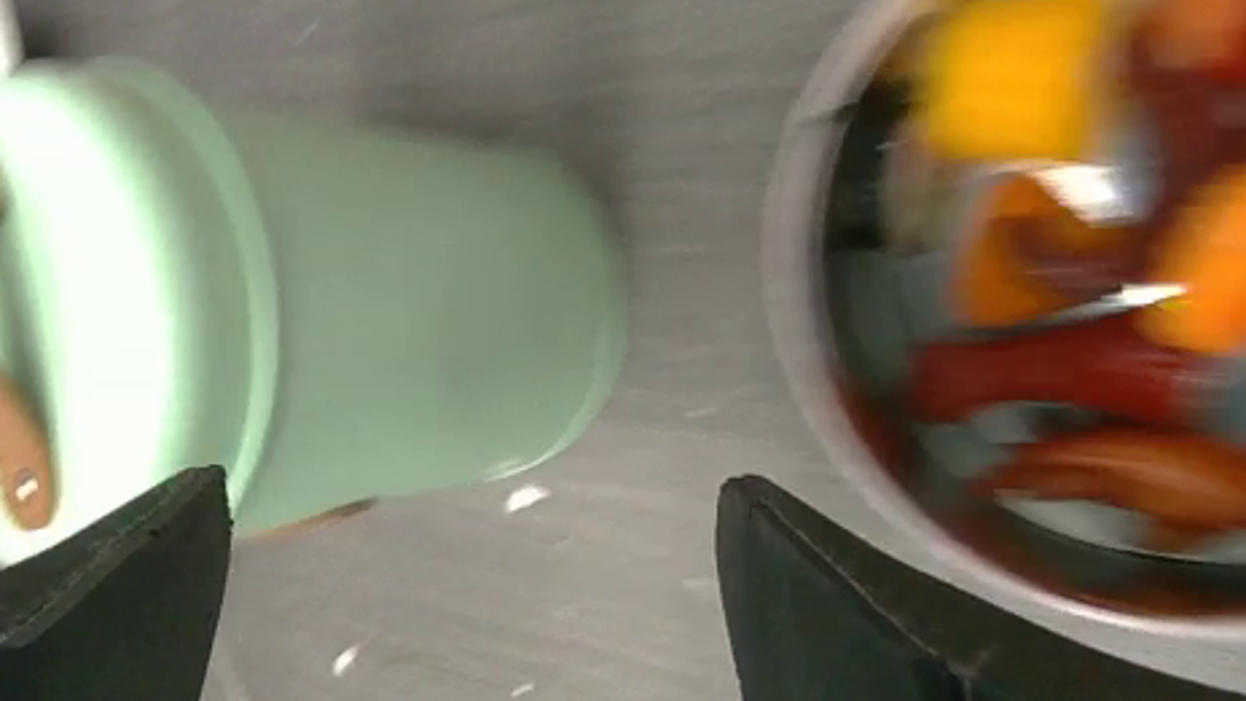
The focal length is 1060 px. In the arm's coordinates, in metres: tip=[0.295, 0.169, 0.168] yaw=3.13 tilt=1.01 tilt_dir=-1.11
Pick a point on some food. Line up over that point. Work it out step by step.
Food: pixel (1201, 490)
Spot straight below the gripper: (835, 427)
Error right in the picture ≈ 0.081 m
Error up in the picture ≈ -0.007 m
Picture right, in the arm's axes = (cos(yaw), sin(yaw)) = (cos(3.13), sin(3.13)) = (-1.000, 0.012)
Picture up, in the arm's axes = (-sin(yaw), cos(yaw)) = (-0.012, -1.000)
Move = error right × picture right + error up × picture up = 0.081 × (-1.000, 0.012) + (-0.007) × (-0.012, -1.000) = (-0.081, 0.008) m
Goal = tip + move = (0.295, 0.169) + (-0.081, 0.008) = (0.214, 0.177) m
Distance to move = √((-0.081)² + 0.008²) = 0.081 m
Already lined up (within 0.02 m)? 0.081 ≥ 0.02, so no
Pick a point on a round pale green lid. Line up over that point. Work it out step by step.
Round pale green lid: pixel (114, 291)
Spot straight below the gripper: (835, 427)
Error right in the picture ≈ -0.075 m
Error up in the picture ≈ 0.032 m
Picture right, in the arm's axes = (cos(yaw), sin(yaw)) = (cos(3.13), sin(3.13)) = (-1.000, 0.012)
Picture up, in the arm's axes = (-sin(yaw), cos(yaw)) = (-0.012, -1.000)
Move = error right × picture right + error up × picture up = -0.075 × (-1.000, 0.012) + 0.032 × (-0.012, -1.000) = (0.075, -0.033) m
Goal = tip + move = (0.295, 0.169) + (0.075, -0.033) = (0.370, 0.136) m
Distance to move = √(0.075² + (-0.033)²) = 0.082 m
Already lined up (within 0.02 m)? 0.082 ≥ 0.02, so no
